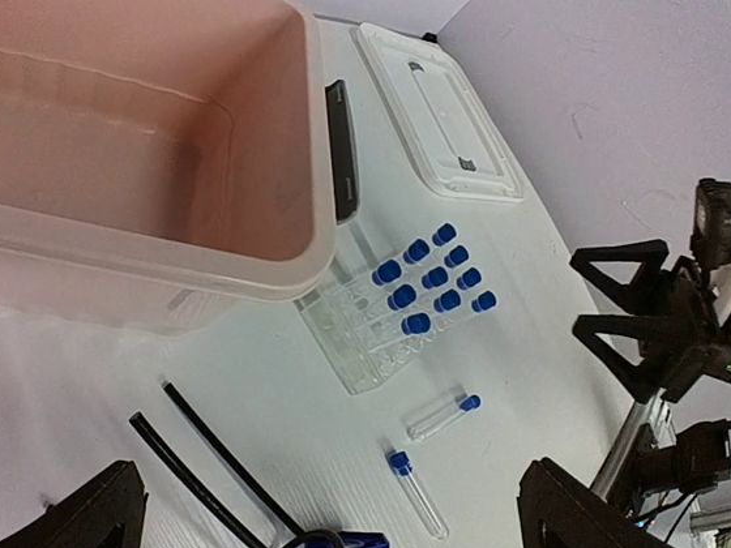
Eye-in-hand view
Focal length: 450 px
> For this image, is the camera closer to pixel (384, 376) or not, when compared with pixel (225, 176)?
Nope.
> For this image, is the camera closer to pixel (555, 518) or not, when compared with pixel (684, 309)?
Yep.
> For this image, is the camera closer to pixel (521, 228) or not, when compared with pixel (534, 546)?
Nope.
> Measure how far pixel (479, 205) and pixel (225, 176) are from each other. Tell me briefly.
The real-world distance between pixel (479, 205) and pixel (225, 176) is approximately 0.351 meters.
